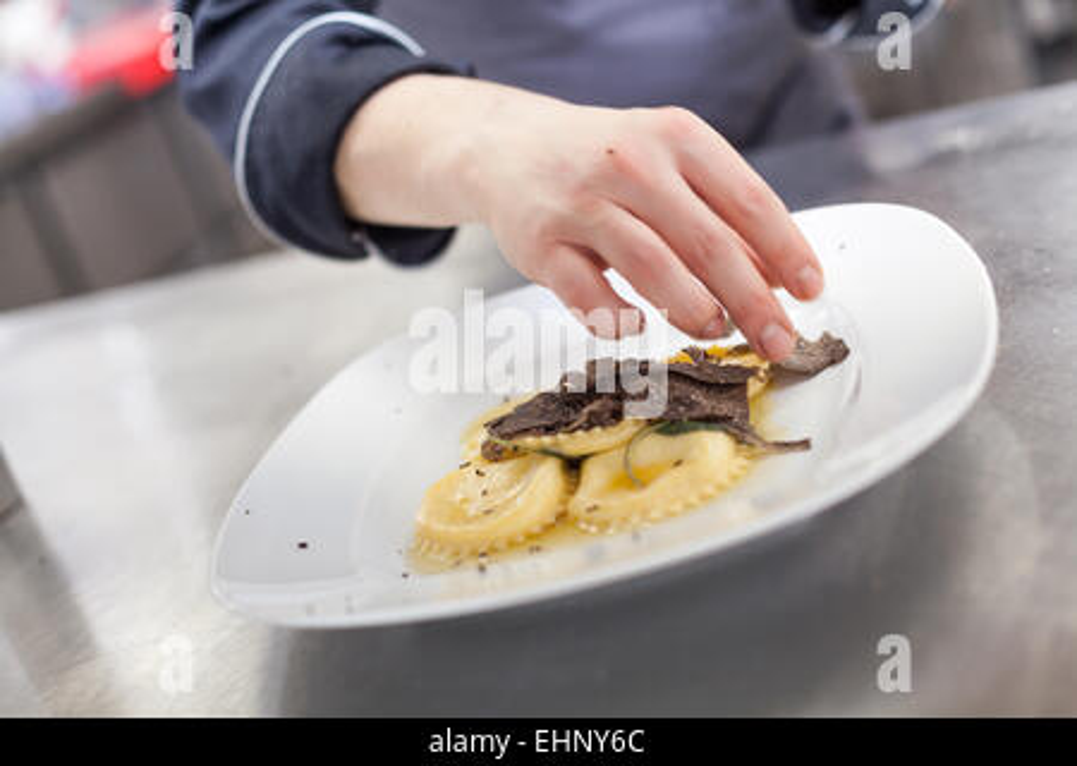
How long do you think the ravioli located at column 654, row 479 is, in meters? Digits only.
0.063

